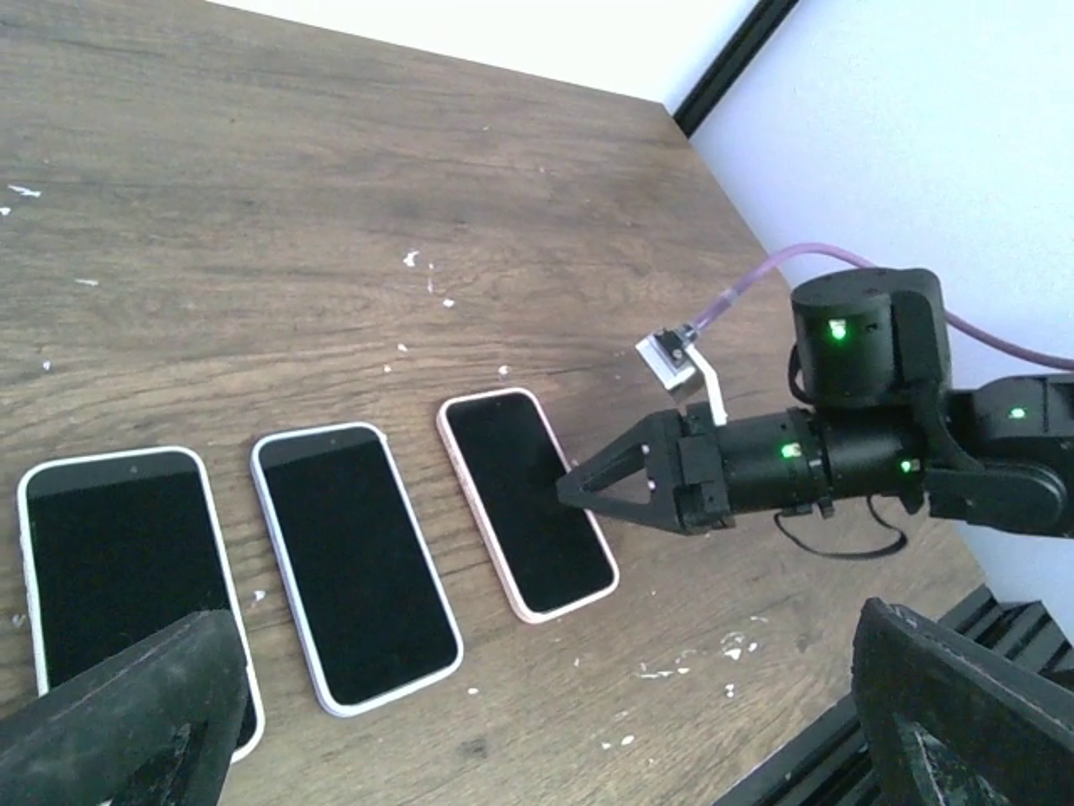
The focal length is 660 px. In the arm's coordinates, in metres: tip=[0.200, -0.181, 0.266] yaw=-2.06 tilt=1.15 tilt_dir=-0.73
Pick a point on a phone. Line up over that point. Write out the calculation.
Phone: pixel (375, 620)
Going straight down, the gripper lands: below the picture
Offset right in the picture ~ 0.034 m
Offset up in the picture ~ 0.088 m
Picture right, in the arm's axes = (cos(yaw), sin(yaw)) = (cos(-2.06), sin(-2.06)) = (-0.470, -0.883)
Picture up, in the arm's axes = (-sin(yaw), cos(yaw)) = (0.883, -0.470)
Move = offset right * picture right + offset up * picture up = 0.034 * (-0.470, -0.883) + 0.088 * (0.883, -0.470) = (0.062, -0.071) m
Target = tip + move = (0.200, -0.181) + (0.062, -0.071) = (0.262, -0.252) m
Distance to move = sqrt(0.062**2 + (-0.071)**2) = 0.094 m
Lined up already (within 0.02 m)? 0.094 >= 0.02, so no
